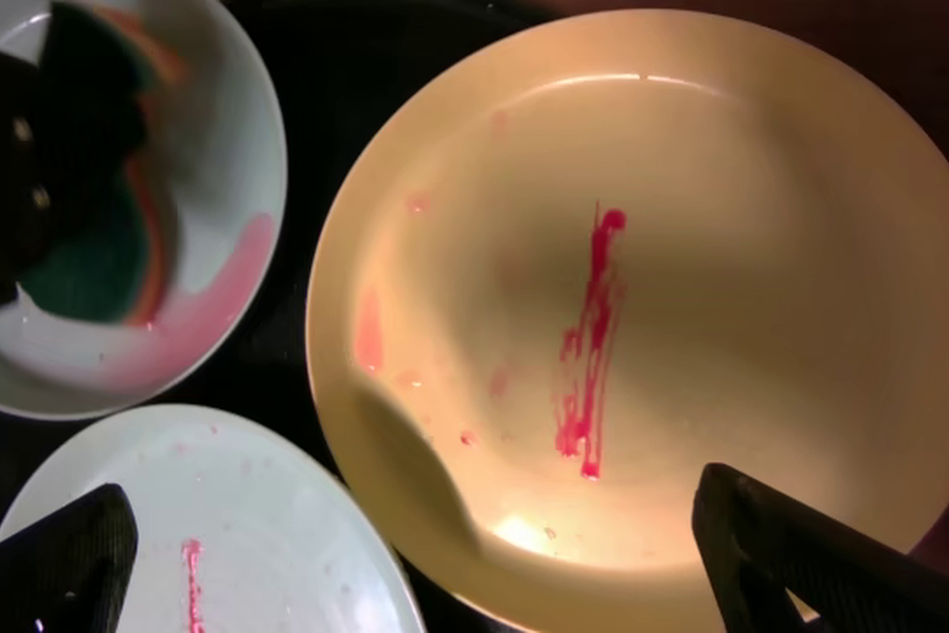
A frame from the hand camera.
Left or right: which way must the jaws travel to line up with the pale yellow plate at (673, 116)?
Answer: To grasp the pale yellow plate at (673, 116), the jaws have to slide right.
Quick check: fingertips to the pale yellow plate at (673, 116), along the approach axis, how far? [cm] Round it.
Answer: The pale yellow plate at (673, 116) lies ahead of the gripper tips, along the gripper axis, by 11 cm.
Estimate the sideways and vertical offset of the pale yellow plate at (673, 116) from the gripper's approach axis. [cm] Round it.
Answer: The alignment correction needed for the pale yellow plate at (673, 116) in the end effector's frame is 8 cm to the right and 5 cm up.
